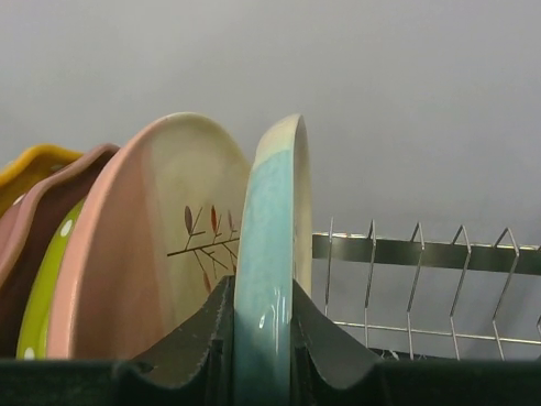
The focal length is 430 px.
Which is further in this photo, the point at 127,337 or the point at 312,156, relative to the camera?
the point at 312,156

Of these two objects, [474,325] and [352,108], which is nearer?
[352,108]

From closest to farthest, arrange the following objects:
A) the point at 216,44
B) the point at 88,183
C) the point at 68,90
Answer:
the point at 88,183, the point at 216,44, the point at 68,90

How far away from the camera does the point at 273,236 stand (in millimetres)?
118

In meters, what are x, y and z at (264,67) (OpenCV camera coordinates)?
(-0.005, -0.114, 0.373)

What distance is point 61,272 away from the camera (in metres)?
0.119

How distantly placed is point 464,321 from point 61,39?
1.860ft

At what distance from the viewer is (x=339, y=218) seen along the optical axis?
474 mm

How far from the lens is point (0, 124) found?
18.59 inches

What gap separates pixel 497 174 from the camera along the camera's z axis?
40.3cm

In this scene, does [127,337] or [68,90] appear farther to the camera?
[68,90]

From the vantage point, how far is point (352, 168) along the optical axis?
42.9 cm

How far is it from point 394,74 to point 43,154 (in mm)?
272

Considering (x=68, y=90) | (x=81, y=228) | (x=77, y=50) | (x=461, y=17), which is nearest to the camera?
(x=81, y=228)

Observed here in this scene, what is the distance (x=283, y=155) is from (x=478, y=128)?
0.980 ft

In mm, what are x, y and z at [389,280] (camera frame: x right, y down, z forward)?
(148, 96, 532)

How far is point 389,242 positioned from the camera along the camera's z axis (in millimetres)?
314

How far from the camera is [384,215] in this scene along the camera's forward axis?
0.461 m

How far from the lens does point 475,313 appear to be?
54.6 cm

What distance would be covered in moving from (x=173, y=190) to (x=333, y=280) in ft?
1.339

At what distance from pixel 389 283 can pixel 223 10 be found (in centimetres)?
36.7

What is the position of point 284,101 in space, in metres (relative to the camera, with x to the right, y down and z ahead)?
(0.012, -0.090, 0.392)

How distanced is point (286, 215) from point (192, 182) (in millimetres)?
85
